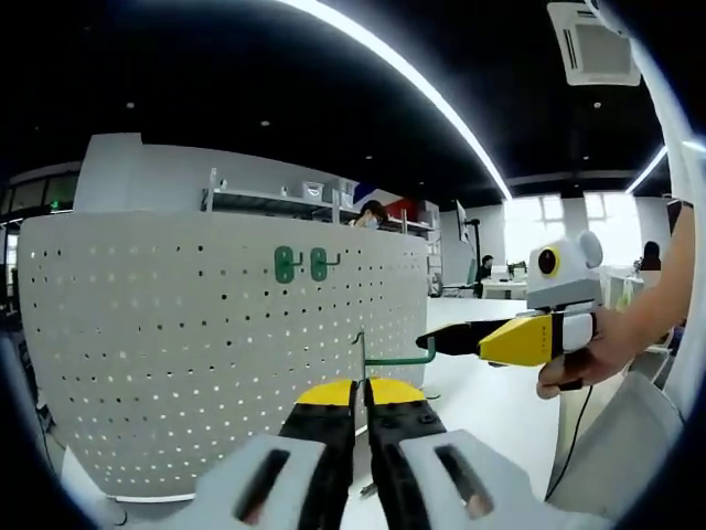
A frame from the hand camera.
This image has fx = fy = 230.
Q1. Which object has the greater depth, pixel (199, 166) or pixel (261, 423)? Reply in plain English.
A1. Pixel (199, 166) is deeper.

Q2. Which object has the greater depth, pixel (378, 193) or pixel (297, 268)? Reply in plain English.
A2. Pixel (378, 193) is deeper.

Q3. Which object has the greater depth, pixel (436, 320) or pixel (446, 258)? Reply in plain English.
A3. Pixel (446, 258) is deeper.

